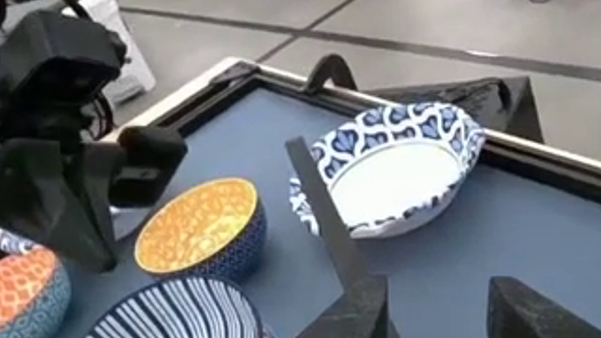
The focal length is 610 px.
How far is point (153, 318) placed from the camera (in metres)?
0.371

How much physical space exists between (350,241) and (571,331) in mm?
178

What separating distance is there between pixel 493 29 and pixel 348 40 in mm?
841

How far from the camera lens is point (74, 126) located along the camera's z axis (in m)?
0.390

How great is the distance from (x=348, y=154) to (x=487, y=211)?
0.546 ft

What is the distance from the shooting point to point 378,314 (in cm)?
8.6

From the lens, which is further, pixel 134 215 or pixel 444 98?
pixel 444 98

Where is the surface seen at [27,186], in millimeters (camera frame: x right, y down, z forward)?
(-147, 10, 355)

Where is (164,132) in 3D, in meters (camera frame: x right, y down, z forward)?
(-0.091, -0.024, 0.435)

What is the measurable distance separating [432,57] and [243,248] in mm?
2505

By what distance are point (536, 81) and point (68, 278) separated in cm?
211.8

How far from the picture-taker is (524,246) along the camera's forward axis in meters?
0.451

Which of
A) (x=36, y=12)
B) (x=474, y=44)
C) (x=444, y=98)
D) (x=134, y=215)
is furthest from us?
(x=474, y=44)

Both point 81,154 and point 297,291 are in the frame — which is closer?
point 81,154

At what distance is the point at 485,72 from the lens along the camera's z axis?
2552 millimetres

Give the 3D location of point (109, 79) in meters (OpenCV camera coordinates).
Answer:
(-0.111, -0.052, 0.383)

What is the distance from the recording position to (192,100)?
921 millimetres

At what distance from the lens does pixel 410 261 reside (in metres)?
0.492

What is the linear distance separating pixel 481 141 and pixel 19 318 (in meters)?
0.432

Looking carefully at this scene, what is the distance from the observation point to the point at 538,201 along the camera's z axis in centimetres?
48.5

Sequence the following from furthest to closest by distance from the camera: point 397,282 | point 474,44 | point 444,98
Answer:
1. point 474,44
2. point 444,98
3. point 397,282

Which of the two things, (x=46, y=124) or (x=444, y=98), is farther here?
(x=444, y=98)

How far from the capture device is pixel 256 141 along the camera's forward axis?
0.772m
